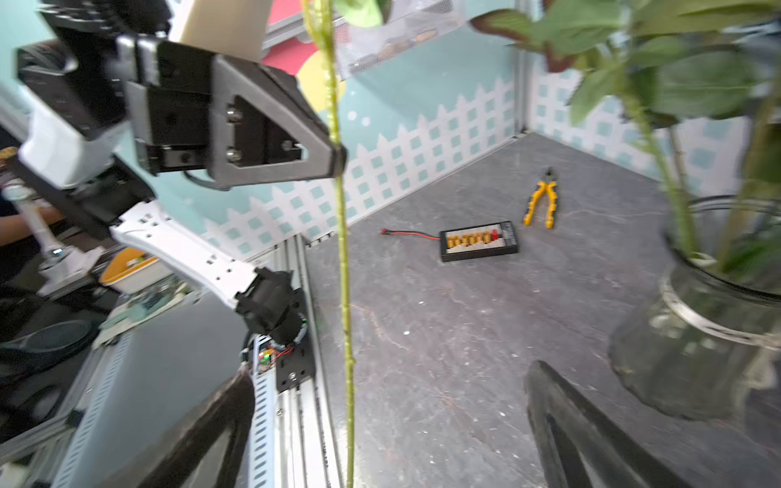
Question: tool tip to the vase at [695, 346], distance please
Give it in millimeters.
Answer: 320 mm

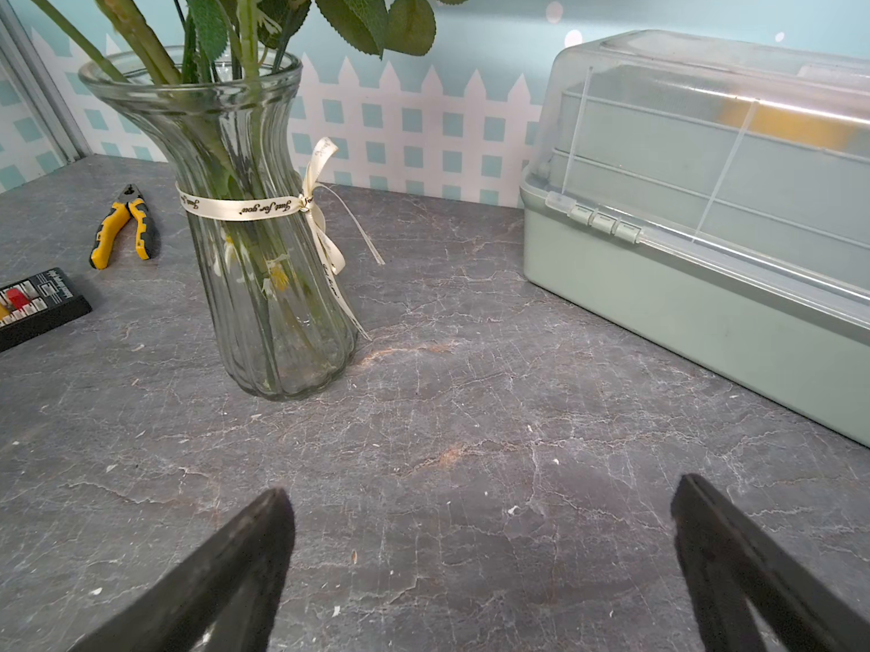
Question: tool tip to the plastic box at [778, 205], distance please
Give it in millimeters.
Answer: 286 mm

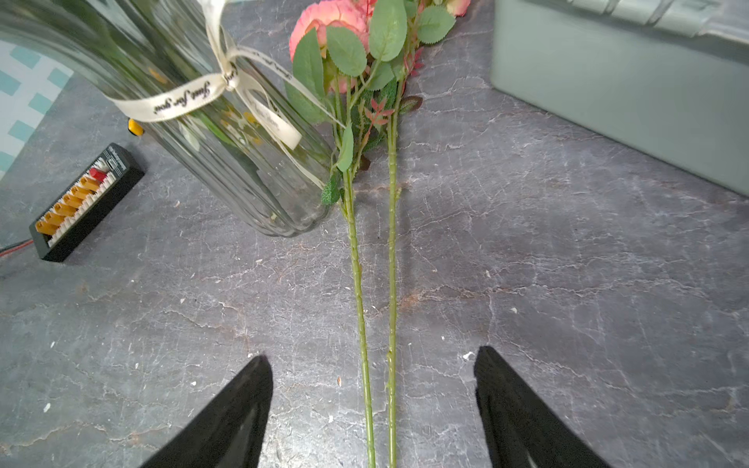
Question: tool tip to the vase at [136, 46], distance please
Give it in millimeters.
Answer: 158 mm

